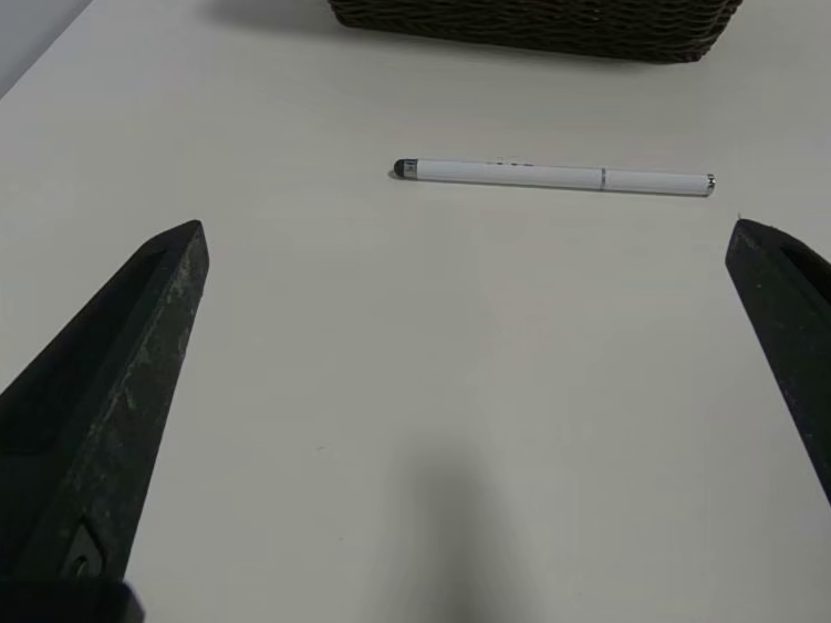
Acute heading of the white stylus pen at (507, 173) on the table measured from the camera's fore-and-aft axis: 80°
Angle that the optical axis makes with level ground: 49°
